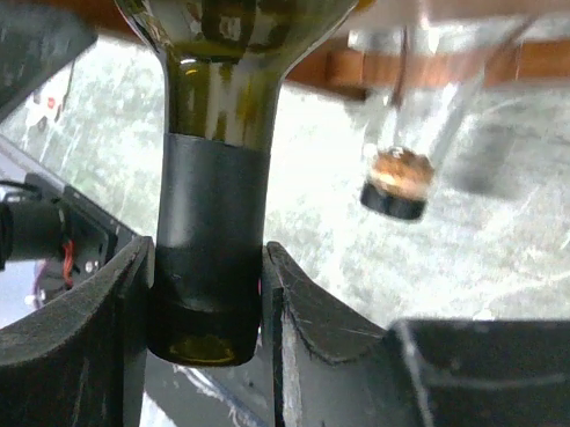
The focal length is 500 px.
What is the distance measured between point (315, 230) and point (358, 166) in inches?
1.93

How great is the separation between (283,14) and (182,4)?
0.023 metres

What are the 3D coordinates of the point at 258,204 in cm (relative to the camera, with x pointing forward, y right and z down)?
(13.0, -0.7, -0.2)

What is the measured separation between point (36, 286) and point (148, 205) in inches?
8.92

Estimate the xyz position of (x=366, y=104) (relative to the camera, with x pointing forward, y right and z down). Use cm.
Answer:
(29.3, 4.6, -6.3)

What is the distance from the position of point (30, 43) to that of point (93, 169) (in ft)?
1.197

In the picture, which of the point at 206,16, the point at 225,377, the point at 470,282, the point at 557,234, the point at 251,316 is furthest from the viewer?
the point at 225,377

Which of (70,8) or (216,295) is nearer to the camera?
(216,295)

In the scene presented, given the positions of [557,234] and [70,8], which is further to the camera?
[557,234]

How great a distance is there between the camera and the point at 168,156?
0.411 ft

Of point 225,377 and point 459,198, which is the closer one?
point 459,198

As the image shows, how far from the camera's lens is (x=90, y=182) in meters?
0.490

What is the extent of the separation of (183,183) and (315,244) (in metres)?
0.201

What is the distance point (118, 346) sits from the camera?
9.6cm

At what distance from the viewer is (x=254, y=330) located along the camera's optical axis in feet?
0.432

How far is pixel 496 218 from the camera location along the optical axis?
0.251 metres

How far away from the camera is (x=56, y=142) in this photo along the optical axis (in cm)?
53.9

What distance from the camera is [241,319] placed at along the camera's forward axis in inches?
5.03

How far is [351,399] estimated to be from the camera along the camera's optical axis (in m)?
0.050

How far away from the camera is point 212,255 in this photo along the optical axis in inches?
4.85

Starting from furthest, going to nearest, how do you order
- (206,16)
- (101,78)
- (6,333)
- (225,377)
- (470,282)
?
(101,78) → (225,377) → (470,282) → (206,16) → (6,333)

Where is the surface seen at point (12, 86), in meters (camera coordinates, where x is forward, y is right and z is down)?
(0.150, -0.087, -0.041)

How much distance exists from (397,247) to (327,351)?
222mm
